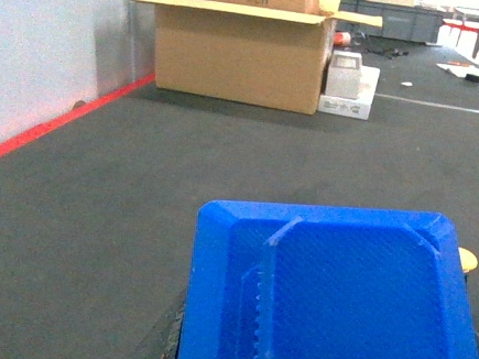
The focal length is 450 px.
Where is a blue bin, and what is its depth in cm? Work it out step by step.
Location: (328, 344)
Edges: (183, 329), (472, 329)
Apparent size = 472 - 183 = 289 px
Real size ≈ 4.4 cm
Depth = focal length · real size / apparent size = 450 · 4.4 / 289 = 6.9 cm
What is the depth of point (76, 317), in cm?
47.4
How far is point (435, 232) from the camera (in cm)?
7.2
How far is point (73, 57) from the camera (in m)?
1.03
